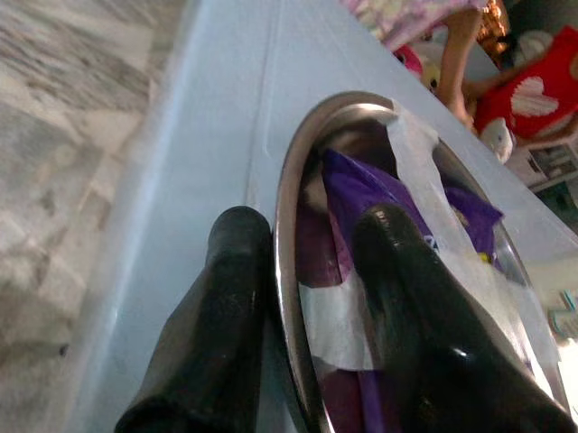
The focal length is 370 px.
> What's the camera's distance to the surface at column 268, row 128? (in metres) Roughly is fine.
approx. 0.14 m
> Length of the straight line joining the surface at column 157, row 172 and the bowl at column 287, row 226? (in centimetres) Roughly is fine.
approx. 4 cm
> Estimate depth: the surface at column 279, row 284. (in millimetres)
approx. 83 mm
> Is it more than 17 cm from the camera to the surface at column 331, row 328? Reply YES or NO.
NO
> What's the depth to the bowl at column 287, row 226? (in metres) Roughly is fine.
approx. 0.10 m
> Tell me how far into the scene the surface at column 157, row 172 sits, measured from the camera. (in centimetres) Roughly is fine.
approx. 11 cm
